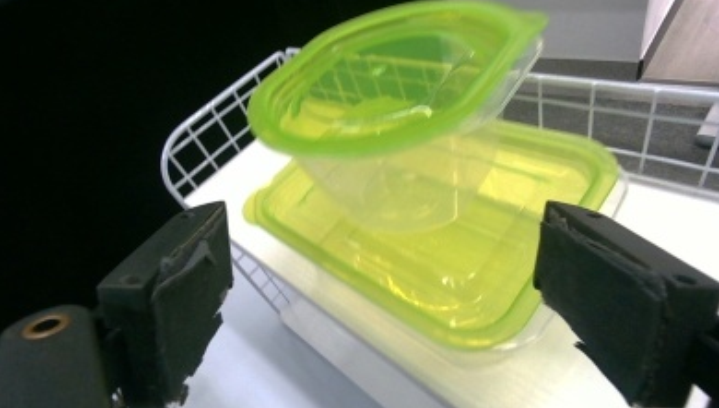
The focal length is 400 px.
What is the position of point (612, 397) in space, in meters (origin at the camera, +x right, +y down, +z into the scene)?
(0.093, 0.071, 0.149)

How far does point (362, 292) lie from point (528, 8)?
67.92 inches

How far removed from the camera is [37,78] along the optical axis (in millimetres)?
897

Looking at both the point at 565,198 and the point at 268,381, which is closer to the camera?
the point at 565,198

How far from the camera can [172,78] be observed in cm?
110.8

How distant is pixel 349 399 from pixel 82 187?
1015 mm

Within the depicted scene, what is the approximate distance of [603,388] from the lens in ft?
0.497

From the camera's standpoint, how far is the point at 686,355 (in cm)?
6.6

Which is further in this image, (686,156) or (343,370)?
(686,156)

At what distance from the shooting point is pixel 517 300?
0.441 feet

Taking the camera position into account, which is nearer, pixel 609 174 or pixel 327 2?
pixel 609 174

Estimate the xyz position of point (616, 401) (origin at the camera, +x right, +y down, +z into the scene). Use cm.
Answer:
(9.3, 7.2, 14.8)

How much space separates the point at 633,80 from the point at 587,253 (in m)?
1.757

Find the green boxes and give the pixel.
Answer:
(402, 165)

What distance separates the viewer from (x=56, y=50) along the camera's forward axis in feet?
2.962

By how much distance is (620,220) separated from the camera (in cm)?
19.6

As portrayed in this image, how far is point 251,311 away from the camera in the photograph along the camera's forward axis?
0.491m

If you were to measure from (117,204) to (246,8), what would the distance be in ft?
2.254
